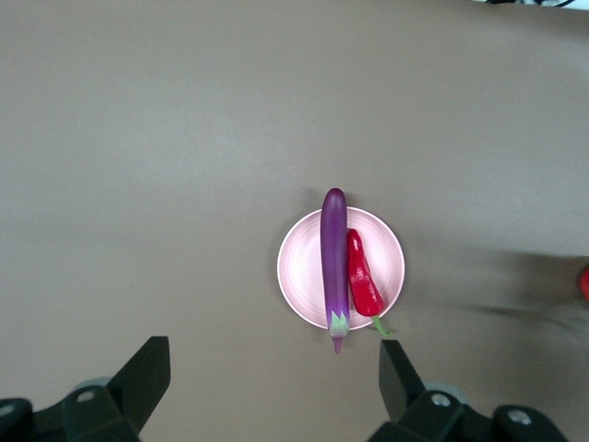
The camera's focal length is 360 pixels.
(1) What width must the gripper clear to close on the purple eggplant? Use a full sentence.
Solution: A grasp on the purple eggplant requires a jaw opening of about 3.5 cm.
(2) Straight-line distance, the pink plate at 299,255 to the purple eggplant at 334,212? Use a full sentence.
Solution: The actual distance between the pink plate at 299,255 and the purple eggplant at 334,212 is close to 10.5 cm.
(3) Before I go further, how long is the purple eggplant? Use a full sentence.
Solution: The longest visible dimension of the purple eggplant is 25.1 cm.
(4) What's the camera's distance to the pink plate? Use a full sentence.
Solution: The distance from the camera to the pink plate is 57.7 cm.
